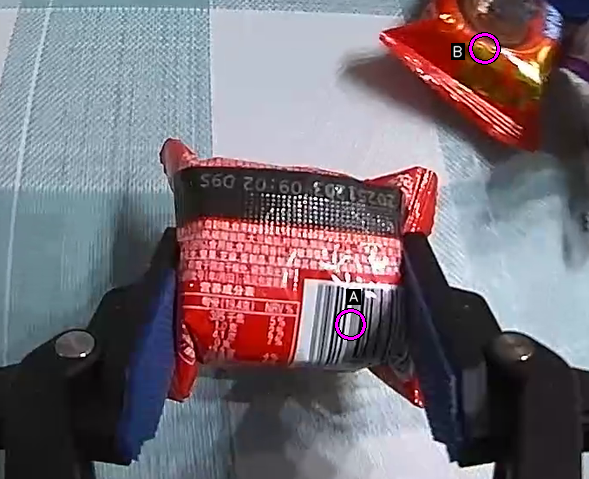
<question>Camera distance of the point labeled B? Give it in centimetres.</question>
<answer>~18.9 cm</answer>
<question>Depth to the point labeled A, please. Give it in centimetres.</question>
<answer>~11.1 cm</answer>
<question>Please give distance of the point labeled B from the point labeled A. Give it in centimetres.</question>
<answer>~13.5 cm</answer>
